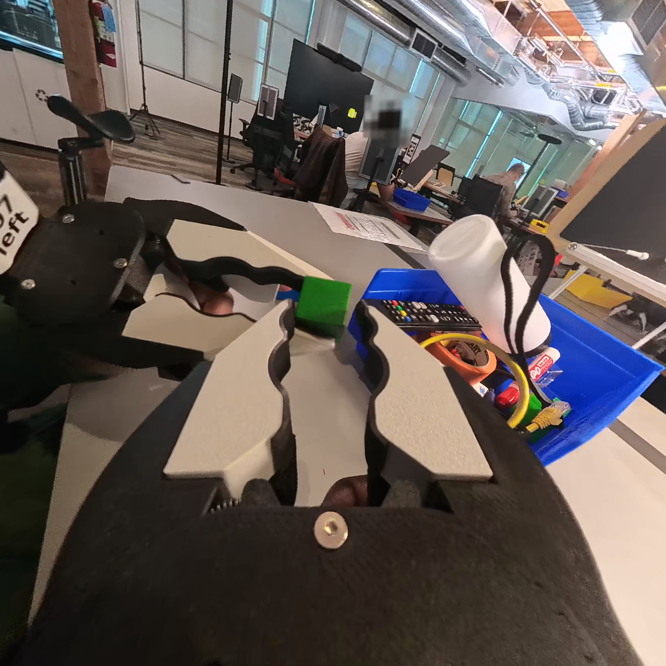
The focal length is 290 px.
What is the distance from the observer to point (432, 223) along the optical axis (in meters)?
2.799

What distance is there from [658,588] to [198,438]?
375 mm

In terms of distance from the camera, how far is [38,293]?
0.448ft

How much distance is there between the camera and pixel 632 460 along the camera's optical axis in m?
0.346

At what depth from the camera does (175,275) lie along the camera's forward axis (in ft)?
0.567

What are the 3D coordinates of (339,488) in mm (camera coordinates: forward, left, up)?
(201, -4, -110)

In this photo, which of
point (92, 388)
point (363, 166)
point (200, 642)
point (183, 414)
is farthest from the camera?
point (363, 166)

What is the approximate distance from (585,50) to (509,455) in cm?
699.0

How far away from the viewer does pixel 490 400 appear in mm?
335

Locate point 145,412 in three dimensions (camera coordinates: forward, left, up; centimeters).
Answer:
(21.2, 14.0, -5.9)

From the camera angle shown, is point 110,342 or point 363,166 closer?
point 110,342

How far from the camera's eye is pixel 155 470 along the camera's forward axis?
0.062m

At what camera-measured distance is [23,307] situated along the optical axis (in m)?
0.134

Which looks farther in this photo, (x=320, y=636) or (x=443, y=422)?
(x=443, y=422)

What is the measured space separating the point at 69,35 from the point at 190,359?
9.906 feet

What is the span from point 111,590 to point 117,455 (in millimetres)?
29

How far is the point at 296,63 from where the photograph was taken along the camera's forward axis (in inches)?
184.28

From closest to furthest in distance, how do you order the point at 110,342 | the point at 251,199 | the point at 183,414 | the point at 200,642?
the point at 200,642
the point at 183,414
the point at 110,342
the point at 251,199

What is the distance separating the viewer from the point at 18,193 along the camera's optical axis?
0.131 m

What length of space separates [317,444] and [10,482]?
0.676 ft

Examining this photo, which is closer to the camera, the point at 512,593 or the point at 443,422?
the point at 512,593

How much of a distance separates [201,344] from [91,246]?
0.079 m

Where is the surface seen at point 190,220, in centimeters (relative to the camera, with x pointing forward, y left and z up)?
(16.0, 8.0, 6.3)
